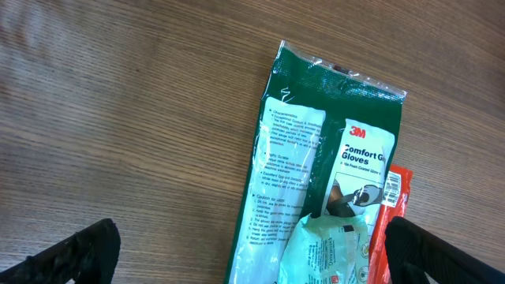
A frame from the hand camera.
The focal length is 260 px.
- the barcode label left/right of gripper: right
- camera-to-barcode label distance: 238 mm
